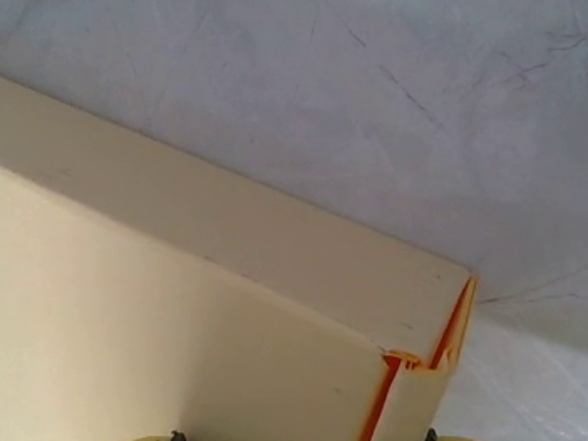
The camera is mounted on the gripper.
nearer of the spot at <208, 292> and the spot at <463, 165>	the spot at <208, 292>
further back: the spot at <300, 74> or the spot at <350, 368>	the spot at <300, 74>
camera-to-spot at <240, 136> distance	124 mm
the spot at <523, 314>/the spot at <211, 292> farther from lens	the spot at <523, 314>
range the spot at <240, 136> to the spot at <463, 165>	41 mm
